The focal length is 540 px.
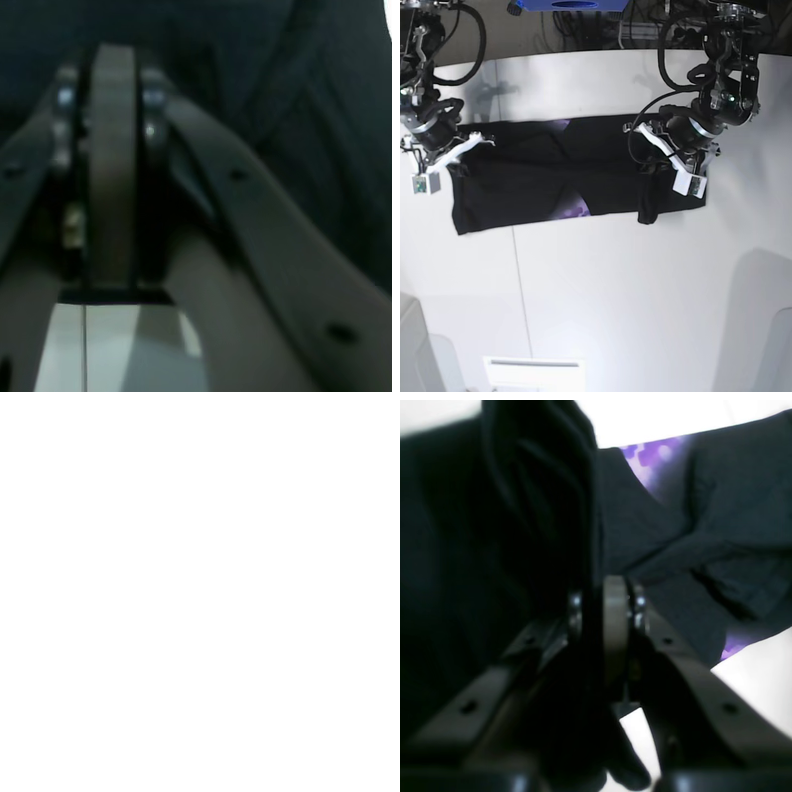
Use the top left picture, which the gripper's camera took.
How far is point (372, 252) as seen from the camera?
7.65 inches

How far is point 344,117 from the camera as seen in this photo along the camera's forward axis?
19.3 centimetres

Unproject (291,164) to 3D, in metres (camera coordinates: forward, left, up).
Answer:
(0.194, -0.032, 0.012)

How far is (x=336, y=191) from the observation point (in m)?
0.194

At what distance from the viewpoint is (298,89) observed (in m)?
0.191

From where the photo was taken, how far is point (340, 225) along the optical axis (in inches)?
7.67

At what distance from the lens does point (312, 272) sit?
0.230 ft

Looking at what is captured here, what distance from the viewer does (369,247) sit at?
0.194 metres

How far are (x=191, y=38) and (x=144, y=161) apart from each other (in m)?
0.107

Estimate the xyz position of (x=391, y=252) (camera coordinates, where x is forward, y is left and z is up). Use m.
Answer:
(0.195, -0.064, -0.018)

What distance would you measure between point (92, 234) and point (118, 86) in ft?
0.091

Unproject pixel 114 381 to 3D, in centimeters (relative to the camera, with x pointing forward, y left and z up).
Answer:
(21.9, 3.3, -7.2)

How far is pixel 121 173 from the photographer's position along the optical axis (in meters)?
0.096

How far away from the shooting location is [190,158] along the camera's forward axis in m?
0.091

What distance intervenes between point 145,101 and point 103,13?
0.112 metres
